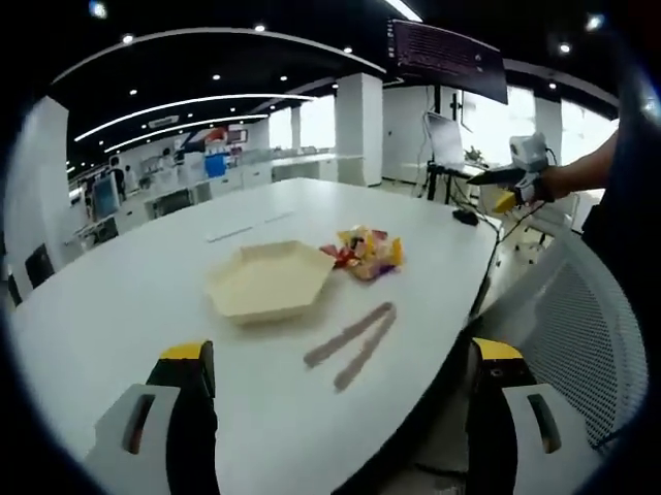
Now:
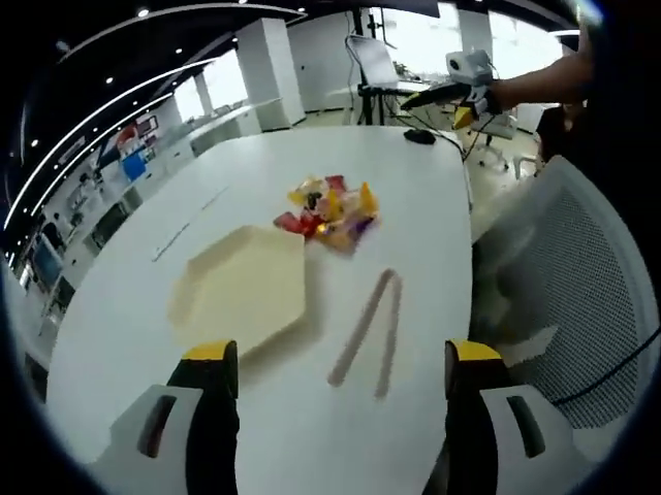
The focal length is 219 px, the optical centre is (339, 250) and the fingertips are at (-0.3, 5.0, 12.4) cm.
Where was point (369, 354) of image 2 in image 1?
[346, 353]
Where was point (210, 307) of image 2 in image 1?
[242, 284]
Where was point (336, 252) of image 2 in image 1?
[357, 281]
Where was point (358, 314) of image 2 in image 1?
[352, 323]
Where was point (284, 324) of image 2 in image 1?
[292, 305]
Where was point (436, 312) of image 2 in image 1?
[415, 344]
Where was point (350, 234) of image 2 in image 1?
[371, 270]
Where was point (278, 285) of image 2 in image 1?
[301, 286]
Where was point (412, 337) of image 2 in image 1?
[386, 354]
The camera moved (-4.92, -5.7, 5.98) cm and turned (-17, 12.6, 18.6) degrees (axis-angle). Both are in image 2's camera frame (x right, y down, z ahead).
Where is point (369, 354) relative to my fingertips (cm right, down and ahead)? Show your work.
Same point in image 1: (346, 353)
Lens distortion: small
With the camera's turn undone = (346, 353) rotated by (17, -12.6, -18.6) degrees = (319, 283)
Parallax in y = 283 - 354 = -71 px
Pixels from centre = 283 - 250 = 33 px
Depth = (focal length · move down - pixels from centre · move ahead) / parallax = (219 · (-5.7) - 33 · 5.98) / (-71) = (-1248.3 - 197.34) / (-71) = -1445.64 / (-71) = 20.4 cm
Right of the camera ≈ 3.0 cm
Down from the camera ≈ 10.5 cm
Offset = (right, down, depth) - fingertips = (3.0, 10.5, 20.4) - (-0.3, 5.0, 12.4) = (3.3, 5.5, 8.0) cm
Between the fingers? no
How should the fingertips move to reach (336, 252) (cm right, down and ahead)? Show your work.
Same point in image 1: (357, 281)
Lens distortion: small
With the camera's turn undone = (357, 281) rotated by (17, -12.6, -18.6) degrees = (307, 217)
Parallax in y = 217 - 252 = -35 px
Pixels from centre = 217 - 250 = -33 px
Depth = (focal length · move down - pixels from centre · move ahead) / parallax = (219 · (-5.7) - (-33) · 5.98) / (-35) = (-1248.3 - (-197.34)) / (-35) = -1050.96 / (-35) = 30.0 cm
Right of the camera = (x - centre x) · depth / focal length = (336 - 339) · 30.0 / 219 = -0.4 cm
Down from the camera = (y - centre y) · depth / focal length = (252 - 250) · 30.0 / 219 = 0.3 cm
Offset = (right, down, depth) - fingertips = (-0.4, 0.3, 30.0) - (-0.3, 5.0, 12.4) = (-0.1, -4.7, 17.6) cm
Between the fingers? no
